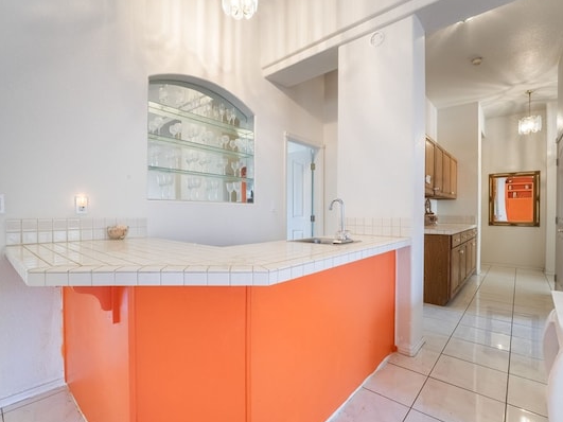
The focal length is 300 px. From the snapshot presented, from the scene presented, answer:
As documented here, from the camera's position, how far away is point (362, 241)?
6.64 ft

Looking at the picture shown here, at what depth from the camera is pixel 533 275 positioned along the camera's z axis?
5384mm

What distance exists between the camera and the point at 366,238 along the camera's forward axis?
7.44 feet

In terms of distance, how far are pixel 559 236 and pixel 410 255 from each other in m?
3.37

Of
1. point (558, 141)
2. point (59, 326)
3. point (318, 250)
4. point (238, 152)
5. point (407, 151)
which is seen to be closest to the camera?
point (318, 250)

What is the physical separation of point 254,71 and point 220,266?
2.71 metres

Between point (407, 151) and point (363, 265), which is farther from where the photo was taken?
point (407, 151)

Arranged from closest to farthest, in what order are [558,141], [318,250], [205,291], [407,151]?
[205,291], [318,250], [407,151], [558,141]

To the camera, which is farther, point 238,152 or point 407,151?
point 238,152

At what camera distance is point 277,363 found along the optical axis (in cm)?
127

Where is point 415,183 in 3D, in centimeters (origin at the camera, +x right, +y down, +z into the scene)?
(100, -20, 232)

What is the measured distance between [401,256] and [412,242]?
0.14 metres

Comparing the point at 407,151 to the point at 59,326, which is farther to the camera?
the point at 407,151

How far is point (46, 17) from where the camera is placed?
1727mm

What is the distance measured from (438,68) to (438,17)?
2.06 m

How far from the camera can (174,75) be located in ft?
8.02

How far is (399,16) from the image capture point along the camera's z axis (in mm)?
2327

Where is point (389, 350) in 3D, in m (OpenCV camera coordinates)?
(0.82, 1.07, 2.33)

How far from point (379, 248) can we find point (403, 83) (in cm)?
135

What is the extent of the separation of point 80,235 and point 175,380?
125 cm

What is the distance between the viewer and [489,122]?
6.29 meters

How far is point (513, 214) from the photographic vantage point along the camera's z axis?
608 centimetres

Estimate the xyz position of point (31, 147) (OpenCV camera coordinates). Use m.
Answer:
(-1.51, -0.38, 1.68)
